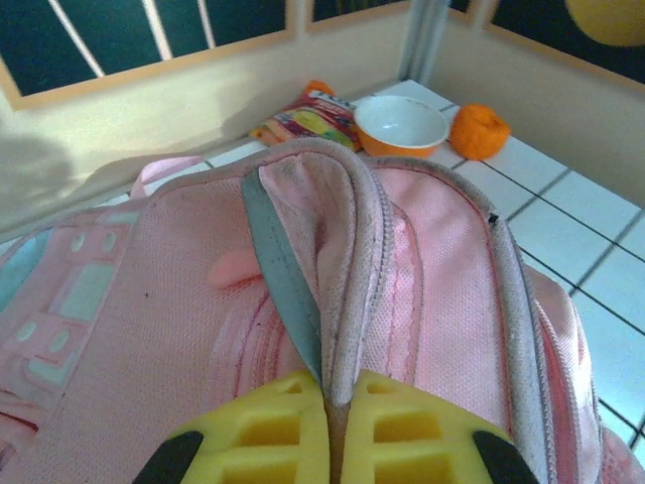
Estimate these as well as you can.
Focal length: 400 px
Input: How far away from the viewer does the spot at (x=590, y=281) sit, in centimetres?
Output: about 41.8 cm
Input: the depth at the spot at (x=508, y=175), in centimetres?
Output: about 52.7 cm
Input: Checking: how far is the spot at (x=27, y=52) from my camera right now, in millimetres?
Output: about 347 mm
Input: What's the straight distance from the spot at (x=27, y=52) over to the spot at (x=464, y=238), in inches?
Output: about 16.2 in
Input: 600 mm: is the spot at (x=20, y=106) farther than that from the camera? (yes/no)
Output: no
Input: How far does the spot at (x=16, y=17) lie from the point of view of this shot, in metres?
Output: about 0.329 m
